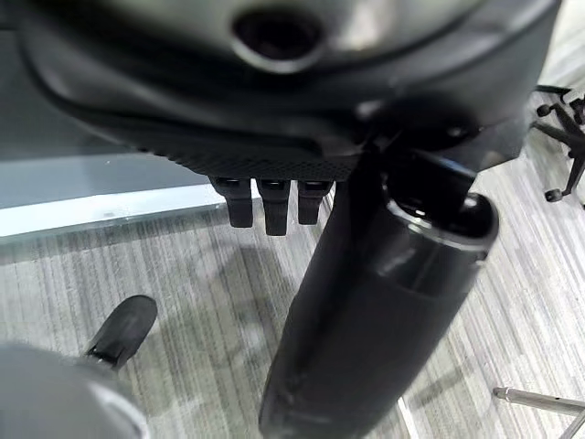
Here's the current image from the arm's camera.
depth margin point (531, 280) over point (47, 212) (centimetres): 56.0
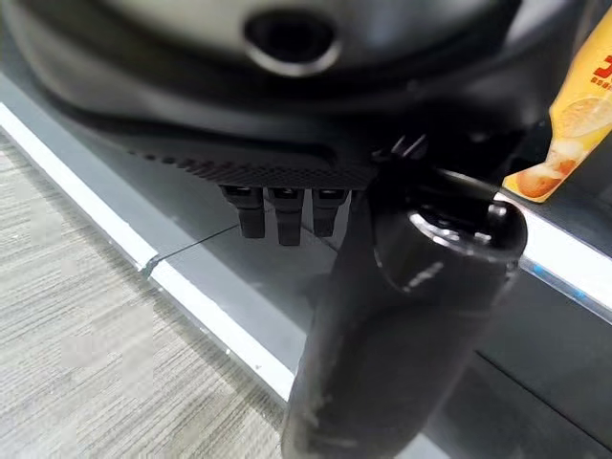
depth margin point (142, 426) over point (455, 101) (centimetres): 42.7
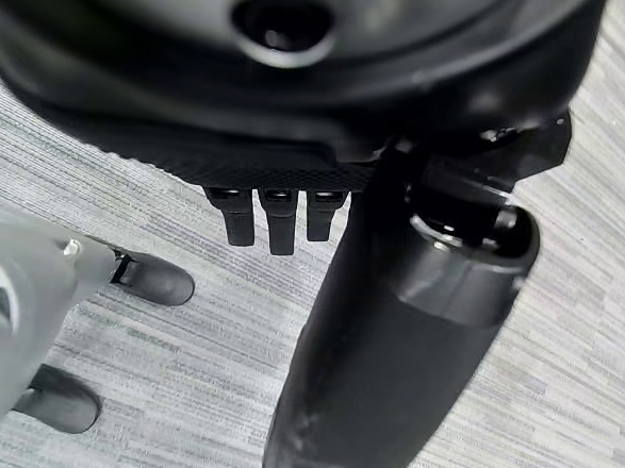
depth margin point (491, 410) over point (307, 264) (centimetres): 13.4
